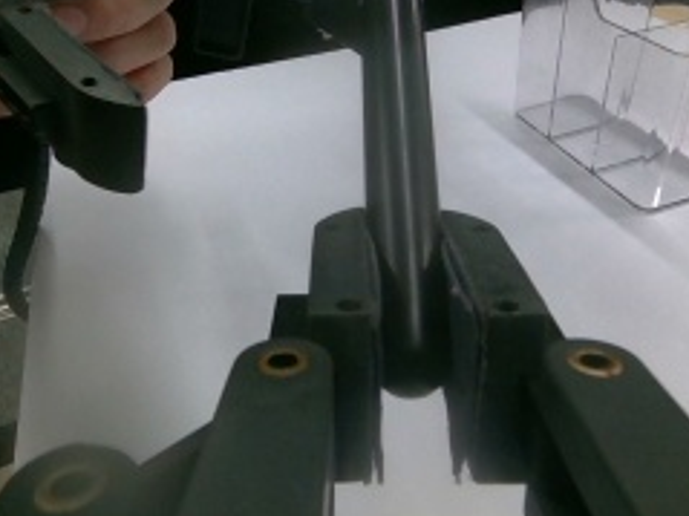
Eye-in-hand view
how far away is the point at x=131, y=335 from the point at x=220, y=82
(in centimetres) I'd say 27.3 cm.
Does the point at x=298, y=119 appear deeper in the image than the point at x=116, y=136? yes
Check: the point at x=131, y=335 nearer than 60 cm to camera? yes
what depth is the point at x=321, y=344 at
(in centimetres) 7.8 cm, roughly.
